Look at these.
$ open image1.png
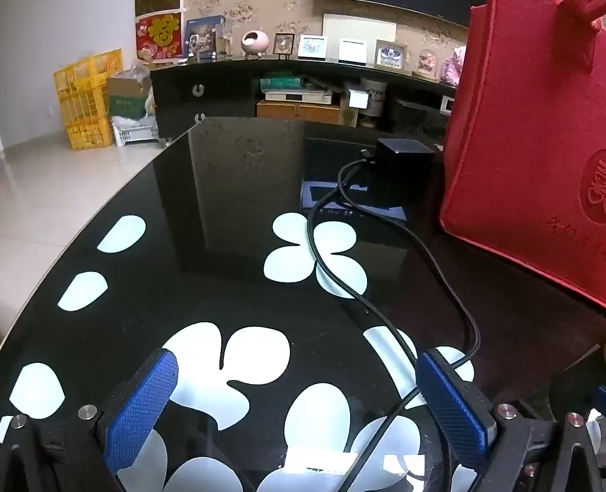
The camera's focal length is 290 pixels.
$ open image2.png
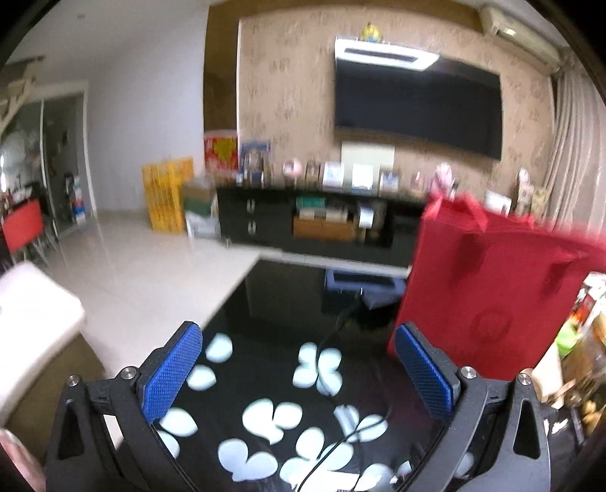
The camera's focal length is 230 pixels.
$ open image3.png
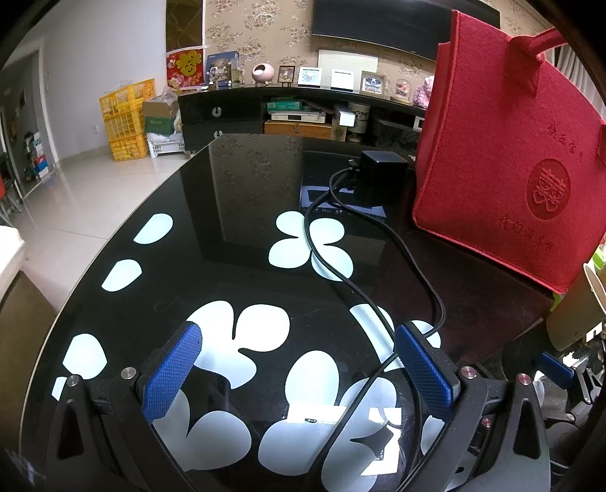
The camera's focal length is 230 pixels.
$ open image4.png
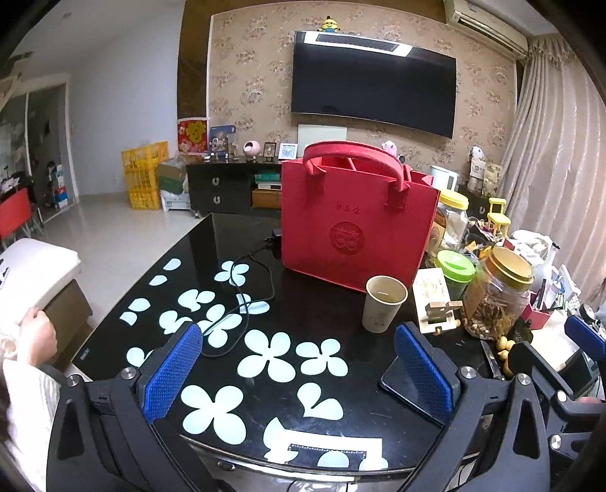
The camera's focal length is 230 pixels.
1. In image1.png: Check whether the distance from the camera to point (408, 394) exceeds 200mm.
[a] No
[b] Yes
a
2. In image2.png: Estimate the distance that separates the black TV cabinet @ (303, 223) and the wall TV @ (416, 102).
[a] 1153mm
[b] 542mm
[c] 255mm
a
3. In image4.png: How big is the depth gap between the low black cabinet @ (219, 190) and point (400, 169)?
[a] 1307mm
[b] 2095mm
a
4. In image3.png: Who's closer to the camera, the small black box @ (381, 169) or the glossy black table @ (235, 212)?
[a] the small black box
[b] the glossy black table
b
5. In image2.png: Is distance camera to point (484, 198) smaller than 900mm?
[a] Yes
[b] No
b
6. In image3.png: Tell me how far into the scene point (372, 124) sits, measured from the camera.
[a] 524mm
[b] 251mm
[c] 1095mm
c
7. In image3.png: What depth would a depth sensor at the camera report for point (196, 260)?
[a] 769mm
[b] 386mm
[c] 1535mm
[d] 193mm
d
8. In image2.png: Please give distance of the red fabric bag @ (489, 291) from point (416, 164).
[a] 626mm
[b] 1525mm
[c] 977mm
b
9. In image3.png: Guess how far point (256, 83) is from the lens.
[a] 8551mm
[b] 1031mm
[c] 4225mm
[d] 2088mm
b
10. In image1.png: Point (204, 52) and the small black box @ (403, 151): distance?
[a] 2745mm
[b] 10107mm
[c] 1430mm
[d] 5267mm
c
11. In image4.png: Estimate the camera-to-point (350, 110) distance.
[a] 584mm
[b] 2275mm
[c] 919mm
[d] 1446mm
d
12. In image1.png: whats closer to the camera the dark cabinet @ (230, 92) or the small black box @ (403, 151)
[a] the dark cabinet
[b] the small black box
b
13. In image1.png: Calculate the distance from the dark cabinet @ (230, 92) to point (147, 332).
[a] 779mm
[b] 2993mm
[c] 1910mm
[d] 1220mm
d
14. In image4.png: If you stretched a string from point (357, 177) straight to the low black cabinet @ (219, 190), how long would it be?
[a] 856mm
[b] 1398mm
b
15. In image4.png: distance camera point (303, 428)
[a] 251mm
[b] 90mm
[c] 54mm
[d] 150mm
a
